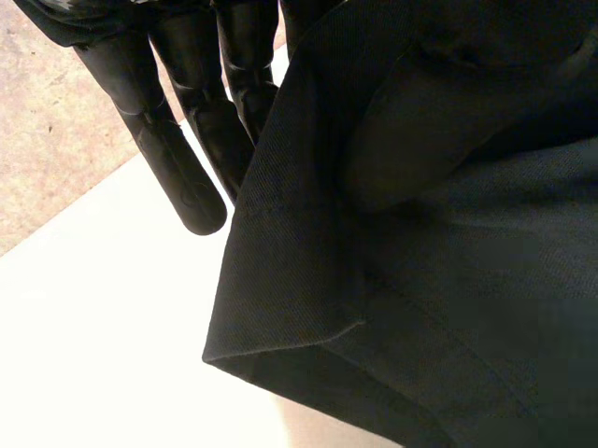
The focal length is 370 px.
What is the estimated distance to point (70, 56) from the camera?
1.645 ft

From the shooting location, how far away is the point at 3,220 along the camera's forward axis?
20.71 inches

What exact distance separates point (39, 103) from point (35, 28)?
93 millimetres

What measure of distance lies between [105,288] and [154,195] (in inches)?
5.51

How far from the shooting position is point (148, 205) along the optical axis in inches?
17.13

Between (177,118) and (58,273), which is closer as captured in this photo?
(58,273)

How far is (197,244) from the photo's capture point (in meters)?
0.332

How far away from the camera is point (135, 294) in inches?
12.53

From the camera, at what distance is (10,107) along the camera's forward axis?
48.6 cm

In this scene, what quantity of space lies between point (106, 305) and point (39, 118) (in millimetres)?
343

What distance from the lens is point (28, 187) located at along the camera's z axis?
52.8cm

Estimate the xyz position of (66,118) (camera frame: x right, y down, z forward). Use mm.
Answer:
(-336, -157, 524)

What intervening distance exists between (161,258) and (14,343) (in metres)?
0.168

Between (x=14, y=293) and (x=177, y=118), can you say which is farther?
(x=177, y=118)

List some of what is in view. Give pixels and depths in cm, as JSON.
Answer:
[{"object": "brown floor", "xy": [56, 140], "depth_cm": 52.6}]

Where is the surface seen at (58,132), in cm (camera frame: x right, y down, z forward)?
(-34.8, -13.7, 52.4)

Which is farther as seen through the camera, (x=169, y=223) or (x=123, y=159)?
(x=123, y=159)

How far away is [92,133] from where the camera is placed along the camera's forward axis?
547mm
